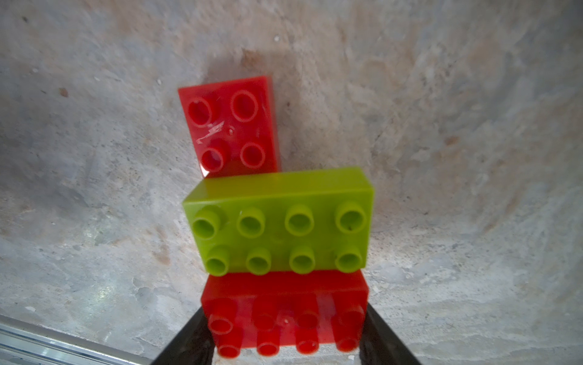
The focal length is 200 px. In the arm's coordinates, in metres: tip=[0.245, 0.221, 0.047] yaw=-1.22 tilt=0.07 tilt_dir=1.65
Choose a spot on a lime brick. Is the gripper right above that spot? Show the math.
Lime brick: pixel (252, 223)
Where the gripper would land: (283, 310)
Error right in the picture ≈ -0.011 m
Error up in the picture ≈ 0.049 m
Picture right, in the arm's axes = (cos(yaw), sin(yaw)) = (cos(-1.22), sin(-1.22)) = (0.344, -0.939)
Picture up, in the arm's axes = (-sin(yaw), cos(yaw)) = (0.939, 0.344)
Move = error right · picture right + error up · picture up = -0.011 · (0.344, -0.939) + 0.049 · (0.939, 0.344) = (0.042, 0.027) m
New position = tip + move = (0.245, 0.221) + (0.042, 0.027) = (0.287, 0.248) m
Length of the move = √(0.042² + 0.027²) = 0.050 m
Lined up (within 0.02 m)? 0.050 ≥ 0.02, so no
